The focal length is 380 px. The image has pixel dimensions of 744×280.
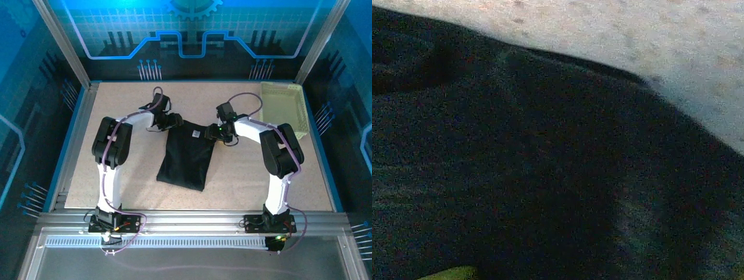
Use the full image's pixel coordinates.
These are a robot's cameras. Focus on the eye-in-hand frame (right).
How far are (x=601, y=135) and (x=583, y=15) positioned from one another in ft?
0.103

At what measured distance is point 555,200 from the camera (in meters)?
0.092

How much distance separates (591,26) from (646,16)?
14mm

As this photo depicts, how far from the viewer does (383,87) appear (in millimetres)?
106

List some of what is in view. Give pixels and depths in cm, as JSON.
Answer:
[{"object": "shirt", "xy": [516, 160], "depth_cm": 9.4}]

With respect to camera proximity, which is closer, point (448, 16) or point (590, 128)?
point (590, 128)

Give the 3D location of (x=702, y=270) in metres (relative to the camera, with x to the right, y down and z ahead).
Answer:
(0.029, 0.026, 0.073)

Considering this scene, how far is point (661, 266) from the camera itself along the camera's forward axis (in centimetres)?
7.4

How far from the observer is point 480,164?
0.314 ft

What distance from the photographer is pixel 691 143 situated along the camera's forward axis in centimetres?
7.9

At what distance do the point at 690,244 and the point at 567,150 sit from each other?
0.034 m

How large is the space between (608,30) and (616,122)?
24mm

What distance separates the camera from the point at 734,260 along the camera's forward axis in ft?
0.235

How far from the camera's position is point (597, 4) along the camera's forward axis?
91 millimetres

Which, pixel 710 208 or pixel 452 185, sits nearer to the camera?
pixel 710 208

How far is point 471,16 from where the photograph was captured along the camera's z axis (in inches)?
4.20

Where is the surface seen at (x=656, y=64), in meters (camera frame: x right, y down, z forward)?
(0.023, -0.018, 0.088)
